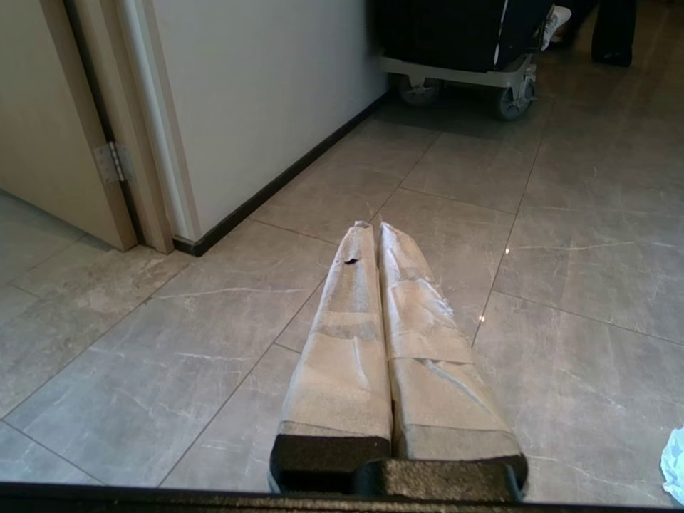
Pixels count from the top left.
Q1. depth from camera for the spot at [204, 239]
a) 2.3 m
b) 1.3 m
A1. b

Q2. I want to know how far the spot at [581, 70] is from the camera.
a) 2.9 m
b) 0.6 m
c) 1.3 m
A2. a

Q3. Compute the norm of the vector from the spot at [394, 141] to the spot at [188, 179].
a) 1.0 m
b) 1.7 m
A3. a

Q4. Quick sanity check: the spot at [188, 179] more than 0.9 m out from the camera?
a) No
b) Yes
A4. b

Q5. Could you work out the distance between the spot at [204, 239] and the spot at [503, 383]?
a) 5.6 m
b) 1.6 m
c) 3.0 m
d) 0.9 m
A5. d

Q6. How far is the spot at [503, 383] from me, looking through this camera?
a) 1.9 m
b) 0.5 m
c) 3.7 m
d) 1.0 m
A6. d

Q7. Find the distance between the spot at [296, 226] and the camera.
a) 0.7 m
b) 1.4 m
A7. b

